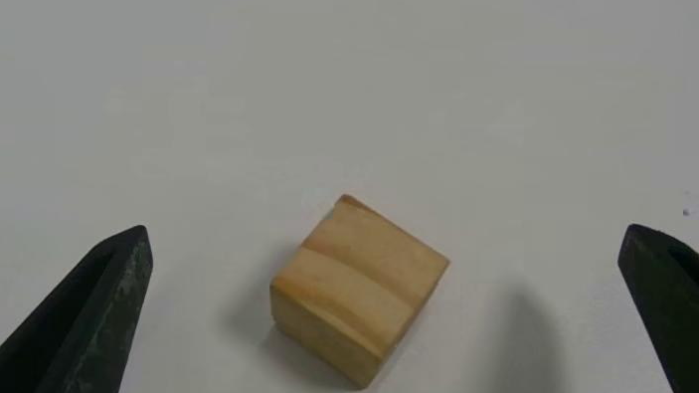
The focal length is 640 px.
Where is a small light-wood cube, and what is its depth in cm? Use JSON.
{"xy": [353, 288], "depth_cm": 12.1}
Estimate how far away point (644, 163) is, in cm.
16.5
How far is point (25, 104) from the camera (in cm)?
16.6
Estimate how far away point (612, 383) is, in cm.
14.2
